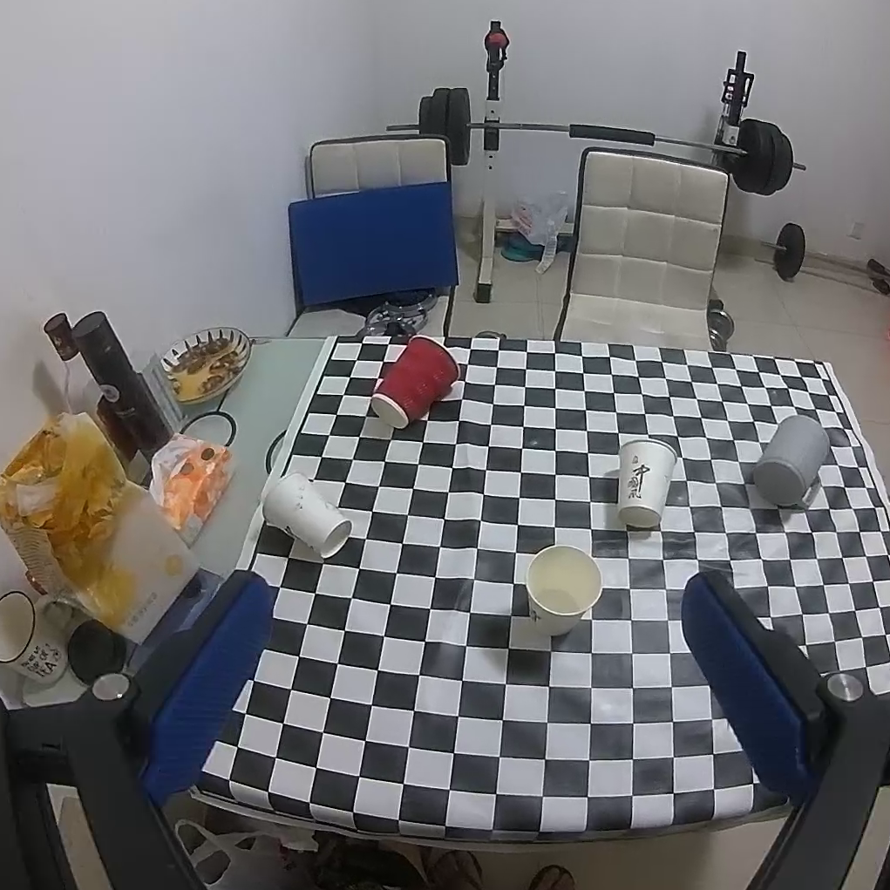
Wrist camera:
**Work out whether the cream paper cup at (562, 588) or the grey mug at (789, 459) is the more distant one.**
grey mug

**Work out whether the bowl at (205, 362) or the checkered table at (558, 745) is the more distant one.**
bowl

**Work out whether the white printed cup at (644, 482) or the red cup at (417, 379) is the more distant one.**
red cup

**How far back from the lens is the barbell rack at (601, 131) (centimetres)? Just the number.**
186.8

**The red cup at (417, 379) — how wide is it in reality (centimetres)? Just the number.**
8.1

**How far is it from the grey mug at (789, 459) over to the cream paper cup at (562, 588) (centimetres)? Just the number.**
34.9

